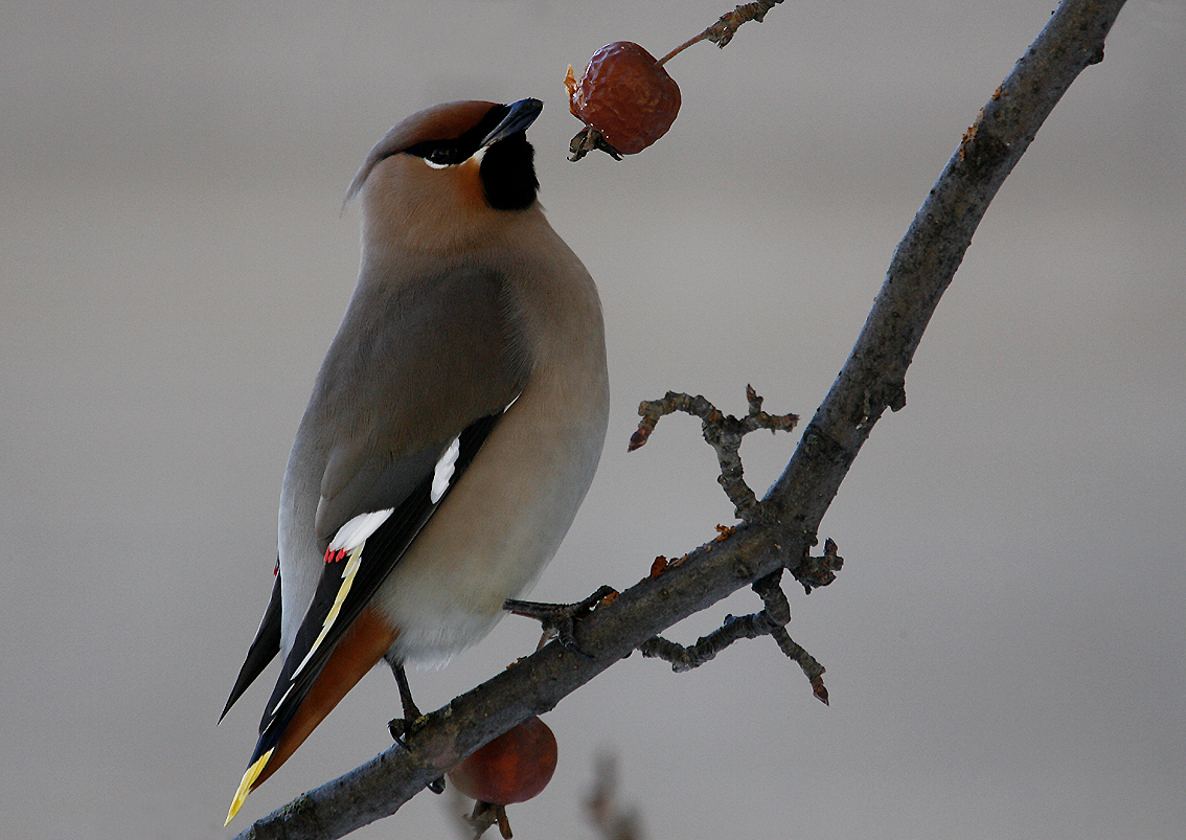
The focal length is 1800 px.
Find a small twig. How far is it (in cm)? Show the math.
Position in the image: (745, 630)
Endpoints: (638, 646), (788, 635)
Apparent size = √((788 - 638)² + (646 - 635)²) = 150 px
True size ≈ 3.4 cm
Depth = focal length × true size / apparent size = 1800 × 3.4 / 150 = 40.8 cm
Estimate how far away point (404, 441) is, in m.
0.451
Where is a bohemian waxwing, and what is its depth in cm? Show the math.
Position in the image: (431, 421)
Endpoints: (229, 818), (531, 99)
Apparent size = √((531 - 229)² + (818 - 99)²) = 780 px
True size ≈ 19.8 cm
Depth = focal length × true size / apparent size = 1800 × 19.8 / 780 = 45.7 cm
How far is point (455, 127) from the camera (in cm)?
47.8
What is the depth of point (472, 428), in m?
0.452
